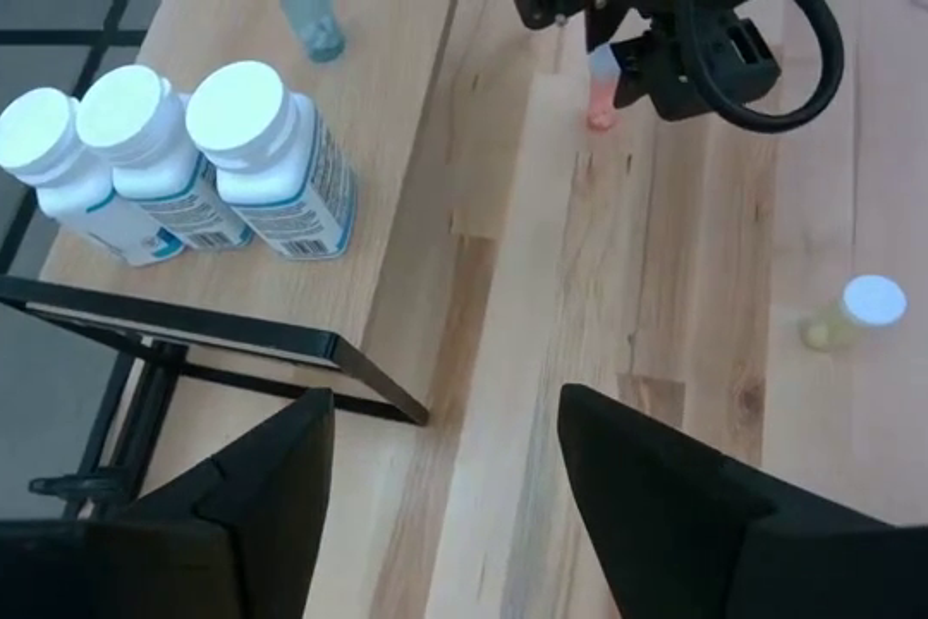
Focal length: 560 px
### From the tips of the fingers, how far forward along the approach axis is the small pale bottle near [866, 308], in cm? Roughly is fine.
17 centimeters

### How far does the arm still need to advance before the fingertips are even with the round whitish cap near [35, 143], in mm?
132 millimeters

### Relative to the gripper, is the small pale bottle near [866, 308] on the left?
No

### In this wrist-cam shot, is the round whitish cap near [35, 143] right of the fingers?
No

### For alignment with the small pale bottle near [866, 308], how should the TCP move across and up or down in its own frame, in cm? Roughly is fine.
23 centimeters to the right, then 4 centimeters down

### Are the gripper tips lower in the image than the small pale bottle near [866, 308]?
Yes

